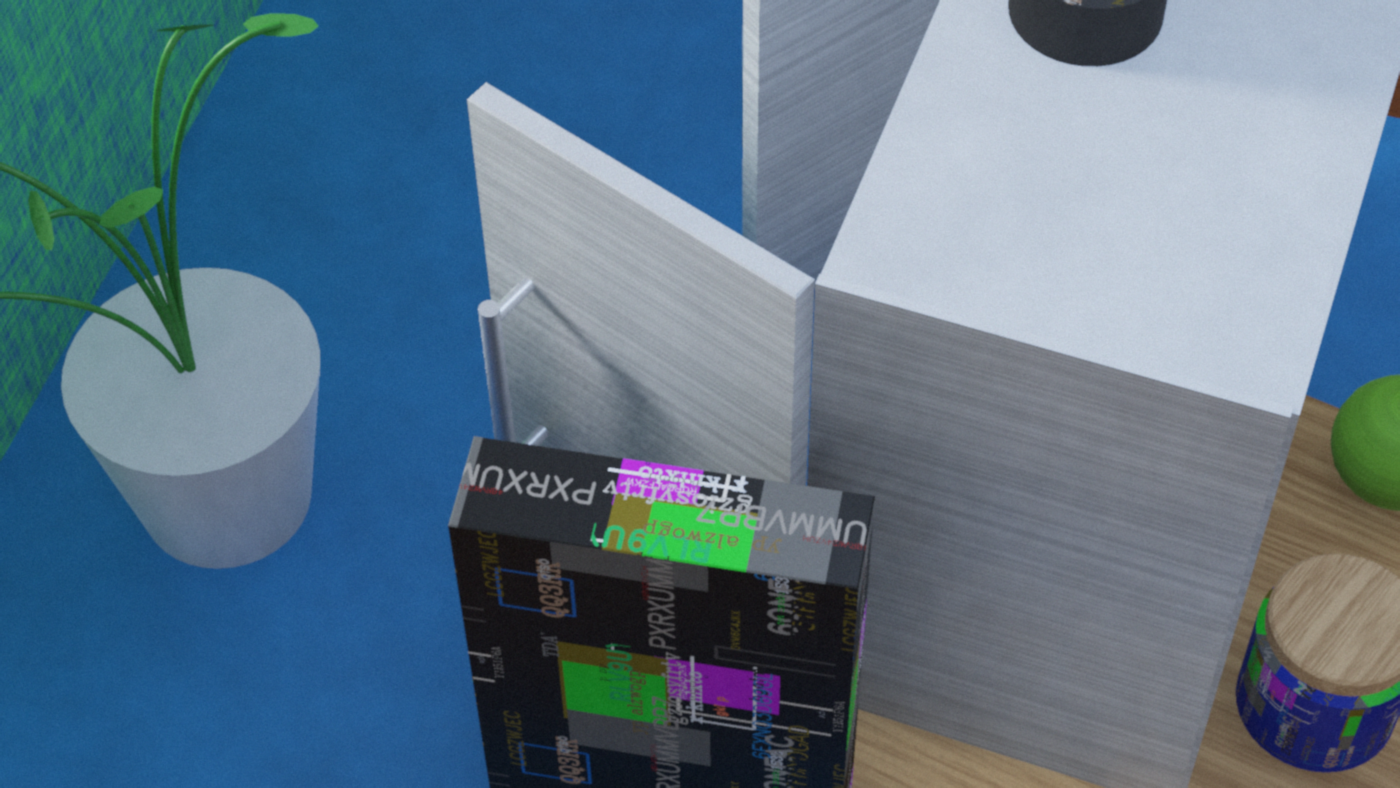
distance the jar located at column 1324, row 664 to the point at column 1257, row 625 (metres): 0.05
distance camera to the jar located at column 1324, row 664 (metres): 1.39
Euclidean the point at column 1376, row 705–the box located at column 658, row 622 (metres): 0.41
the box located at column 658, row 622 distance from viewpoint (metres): 1.26
